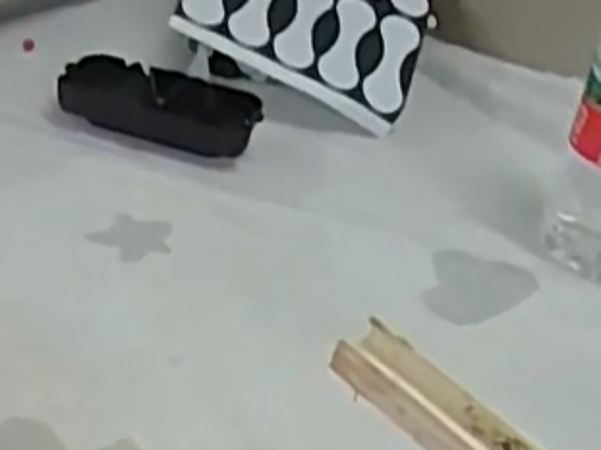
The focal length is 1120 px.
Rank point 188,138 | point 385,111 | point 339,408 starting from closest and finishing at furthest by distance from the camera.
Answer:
point 339,408
point 188,138
point 385,111

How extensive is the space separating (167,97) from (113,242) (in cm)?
10.8

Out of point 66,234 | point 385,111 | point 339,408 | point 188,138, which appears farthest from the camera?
point 385,111

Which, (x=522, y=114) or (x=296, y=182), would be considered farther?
(x=522, y=114)

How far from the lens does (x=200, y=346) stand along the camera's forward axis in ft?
1.561

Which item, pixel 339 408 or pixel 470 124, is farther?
pixel 470 124

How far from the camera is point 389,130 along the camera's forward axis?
2.169ft

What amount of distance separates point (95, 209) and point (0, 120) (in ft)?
0.298

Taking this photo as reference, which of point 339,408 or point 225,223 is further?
point 225,223

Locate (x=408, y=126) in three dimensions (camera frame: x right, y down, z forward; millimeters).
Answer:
(63, -59, 673)

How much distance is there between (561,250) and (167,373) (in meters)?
0.242

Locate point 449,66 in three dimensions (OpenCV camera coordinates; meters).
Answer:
(0.095, -0.103, 0.737)

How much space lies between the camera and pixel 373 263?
54.4cm

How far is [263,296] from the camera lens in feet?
1.679

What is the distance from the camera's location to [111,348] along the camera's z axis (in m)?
0.465

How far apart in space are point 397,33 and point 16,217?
0.286 meters

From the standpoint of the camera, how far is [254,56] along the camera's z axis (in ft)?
2.079

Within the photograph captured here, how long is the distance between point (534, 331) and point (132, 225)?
0.631 feet

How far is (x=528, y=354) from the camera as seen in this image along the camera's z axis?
0.519m

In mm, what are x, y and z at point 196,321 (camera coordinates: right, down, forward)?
(-46, 42, 491)

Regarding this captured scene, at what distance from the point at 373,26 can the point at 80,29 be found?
20.7 cm

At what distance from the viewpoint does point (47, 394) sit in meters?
0.434

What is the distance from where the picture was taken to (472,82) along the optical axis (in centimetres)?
73.0
